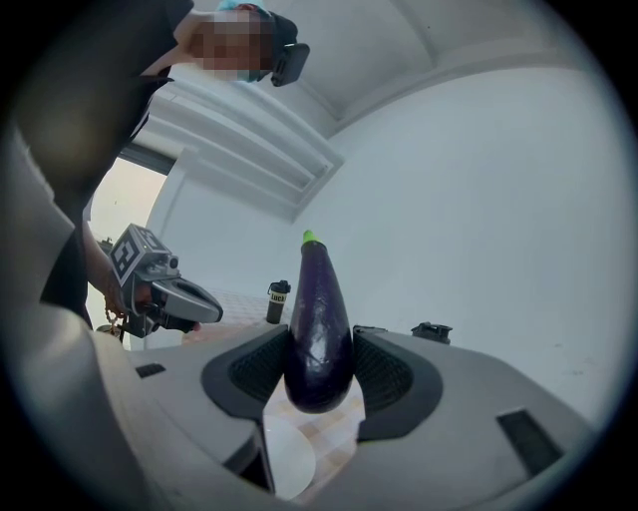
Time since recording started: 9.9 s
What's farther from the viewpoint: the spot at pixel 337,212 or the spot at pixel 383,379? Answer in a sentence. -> Of the spot at pixel 337,212 and the spot at pixel 383,379, the one farther from the camera is the spot at pixel 337,212.
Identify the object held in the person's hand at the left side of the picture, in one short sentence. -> It is a grey hand-held gripper device with a black-and-white square marker on it.
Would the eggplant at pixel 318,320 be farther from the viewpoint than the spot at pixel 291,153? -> no
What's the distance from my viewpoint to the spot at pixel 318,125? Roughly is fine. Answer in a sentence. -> The estimated depth of the spot at pixel 318,125 from the camera is 1.46 m.
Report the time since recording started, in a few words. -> 9.9 s
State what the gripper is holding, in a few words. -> A purple eggplant
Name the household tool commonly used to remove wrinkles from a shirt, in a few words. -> A clothes iron
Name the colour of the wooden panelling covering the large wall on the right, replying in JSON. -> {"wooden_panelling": false, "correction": "The large wall on the right is plain and white, with no wooden panelling."}
